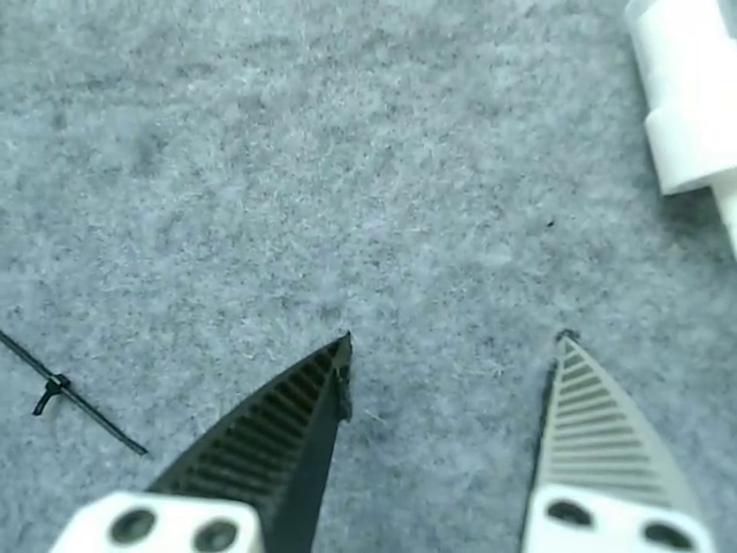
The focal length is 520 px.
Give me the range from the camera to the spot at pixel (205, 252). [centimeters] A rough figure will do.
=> The depth is 14 cm.
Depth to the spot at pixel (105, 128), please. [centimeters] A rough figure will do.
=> Maybe 15 cm.
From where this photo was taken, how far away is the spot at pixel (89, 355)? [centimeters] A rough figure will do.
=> That's 15 cm.
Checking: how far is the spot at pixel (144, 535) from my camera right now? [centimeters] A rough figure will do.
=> 7 cm.
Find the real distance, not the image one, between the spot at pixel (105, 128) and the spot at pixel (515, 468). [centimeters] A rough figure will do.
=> Looks like 14 cm.
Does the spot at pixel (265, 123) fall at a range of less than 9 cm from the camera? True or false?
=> False.
